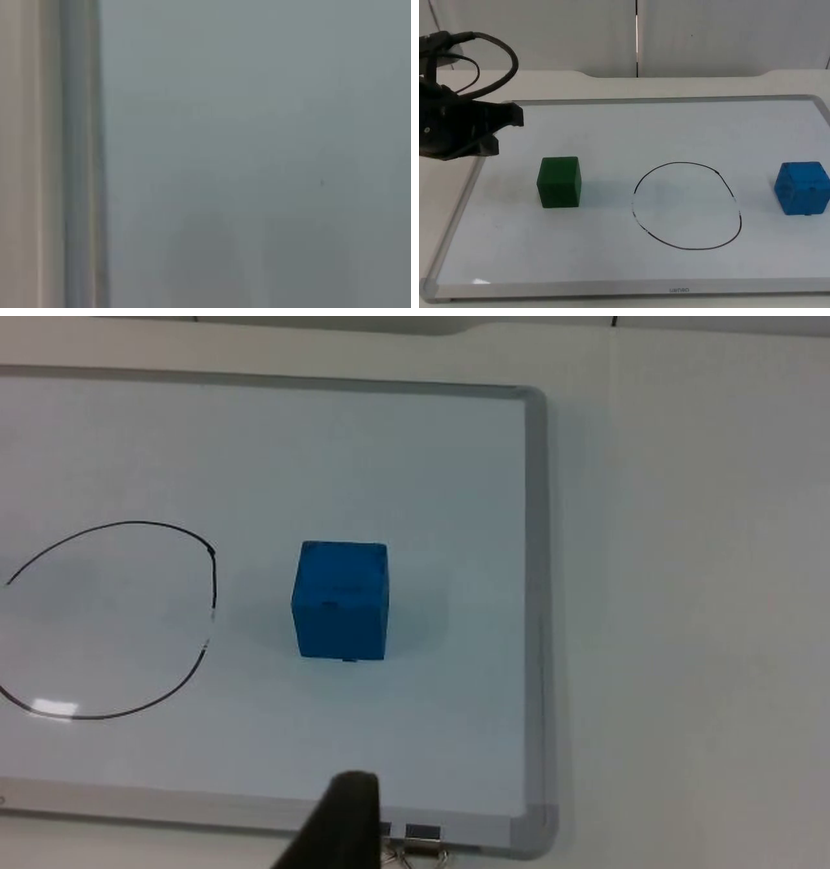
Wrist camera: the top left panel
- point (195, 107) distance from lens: 216 mm
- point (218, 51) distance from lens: 222 mm
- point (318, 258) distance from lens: 210 mm
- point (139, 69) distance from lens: 216 mm
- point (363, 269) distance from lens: 211 mm
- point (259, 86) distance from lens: 222 mm
